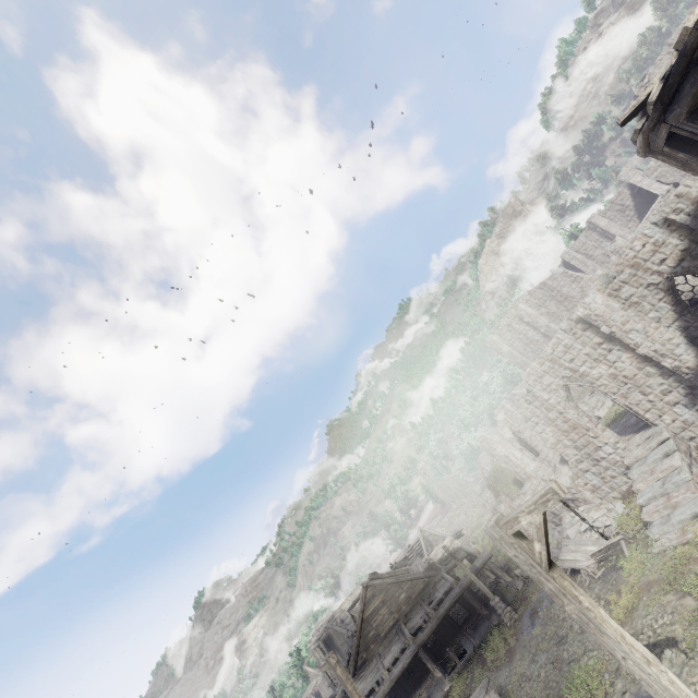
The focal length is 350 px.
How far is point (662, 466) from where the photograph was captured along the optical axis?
49.7ft

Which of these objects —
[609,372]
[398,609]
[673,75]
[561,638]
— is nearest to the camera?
[673,75]

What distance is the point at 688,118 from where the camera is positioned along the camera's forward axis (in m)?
8.88

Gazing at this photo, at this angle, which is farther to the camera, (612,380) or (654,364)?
(612,380)

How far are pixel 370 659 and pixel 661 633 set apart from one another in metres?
18.0

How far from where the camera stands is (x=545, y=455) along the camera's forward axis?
93.6ft

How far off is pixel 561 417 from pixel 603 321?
5848mm

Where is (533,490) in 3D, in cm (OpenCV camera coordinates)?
(1342, 1025, 2533)

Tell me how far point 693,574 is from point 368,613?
62.0 feet

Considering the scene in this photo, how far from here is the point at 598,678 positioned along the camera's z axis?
10953 mm

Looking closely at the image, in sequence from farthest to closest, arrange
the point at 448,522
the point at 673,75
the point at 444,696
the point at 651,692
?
1. the point at 448,522
2. the point at 444,696
3. the point at 673,75
4. the point at 651,692

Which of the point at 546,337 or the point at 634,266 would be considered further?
the point at 546,337

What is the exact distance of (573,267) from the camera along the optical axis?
41.8 metres

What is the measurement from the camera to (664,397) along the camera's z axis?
1595 centimetres

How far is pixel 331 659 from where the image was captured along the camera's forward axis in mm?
11375

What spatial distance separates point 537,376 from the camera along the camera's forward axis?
63.9ft

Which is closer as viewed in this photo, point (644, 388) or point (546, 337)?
point (644, 388)

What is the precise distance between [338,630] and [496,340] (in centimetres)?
4537

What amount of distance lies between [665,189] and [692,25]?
30.2 m

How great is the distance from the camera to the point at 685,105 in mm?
8492

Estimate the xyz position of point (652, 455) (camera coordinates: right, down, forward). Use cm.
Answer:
(1386, 485, 1592)

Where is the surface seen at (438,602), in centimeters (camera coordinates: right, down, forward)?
(601, 1695, 2333)

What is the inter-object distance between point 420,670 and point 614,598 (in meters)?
14.4
